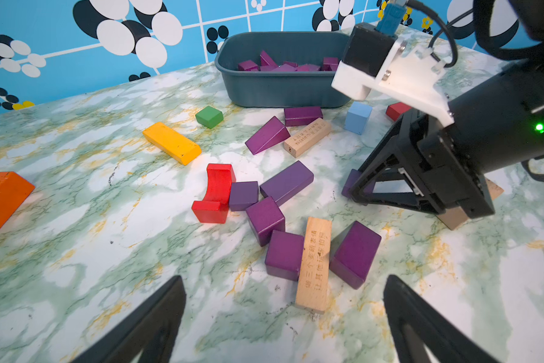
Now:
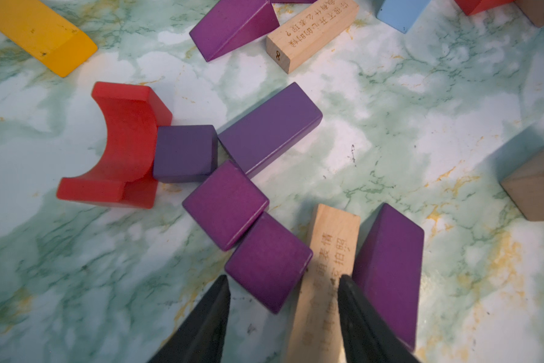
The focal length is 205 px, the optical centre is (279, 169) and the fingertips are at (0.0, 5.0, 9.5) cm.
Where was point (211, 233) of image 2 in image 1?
[257, 228]
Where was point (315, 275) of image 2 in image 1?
[309, 251]
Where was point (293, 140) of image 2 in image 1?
[299, 187]
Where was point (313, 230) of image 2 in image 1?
[308, 228]
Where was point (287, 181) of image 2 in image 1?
[296, 210]
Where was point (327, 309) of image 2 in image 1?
[317, 268]
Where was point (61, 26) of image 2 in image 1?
[189, 143]
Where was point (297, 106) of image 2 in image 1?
[300, 171]
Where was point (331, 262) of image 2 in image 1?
[317, 244]
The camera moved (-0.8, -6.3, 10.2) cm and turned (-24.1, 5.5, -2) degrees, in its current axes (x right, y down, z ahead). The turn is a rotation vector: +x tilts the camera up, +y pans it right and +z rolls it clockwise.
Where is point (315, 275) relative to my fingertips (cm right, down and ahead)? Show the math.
Match in image 1: (309, 251)
Lens distortion: small
Corrected for the turn = (309, 251) rotated by (24.1, -5.5, 2) degrees = (286, 161)
Shift in y = 161 - 275 = -114 px
Pixels from centre = 161 - 169 = -8 px
Depth = (focal length · move down - pixels from centre · move ahead) / shift = (205 · (-6.3) - (-8) · 10.2) / (-114) = (-1291.5 - (-81.6)) / (-114) = -1209.9 / (-114) = 10.6 cm
Right of the camera ≈ 1.8 cm
Down from the camera ≈ 5.1 cm
From the fingertips = (right, down, depth) - fingertips = (1.8, 5.1, 10.6) - (0.0, 5.0, 9.5) = (1.8, 0.1, 1.1) cm
Would the fingertips close on that exact spot? maybe
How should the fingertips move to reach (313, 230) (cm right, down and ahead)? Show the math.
Match in image 1: (308, 228)
Lens distortion: small
Corrected for the turn = (308, 228) rotated by (24.1, -5.5, 2) degrees = (287, 140)
Shift in y = 140 - 230 = -90 px
Pixels from centre = 140 - 169 = -29 px
Depth = (focal length · move down - pixels from centre · move ahead) / shift = (205 · (-6.3) - (-29) · 10.2) / (-90) = (-1291.5 - (-295.8)) / (-90) = -995.7 / (-90) = 11.1 cm
Right of the camera ≈ 1.8 cm
Down from the camera ≈ 3.0 cm
From the fingertips = (right, down, depth) - fingertips = (1.8, 3.0, 11.1) - (0.0, 5.0, 9.5) = (1.8, -2.0, 1.6) cm
Would the fingertips close on that exact spot? no
